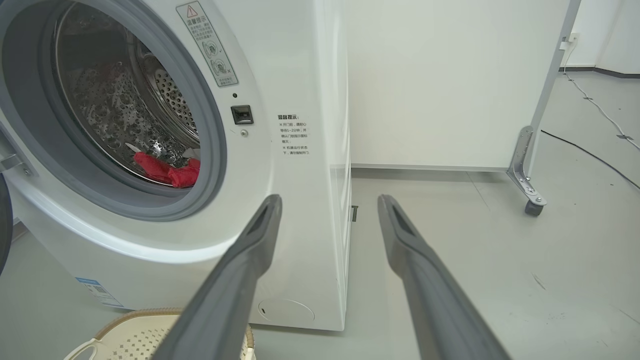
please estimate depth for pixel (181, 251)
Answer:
Roughly 39.5 cm from the viewpoint.
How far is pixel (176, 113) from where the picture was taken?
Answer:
64.1 cm or so.
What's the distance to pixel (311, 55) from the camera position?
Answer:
It's 20.6 cm away.
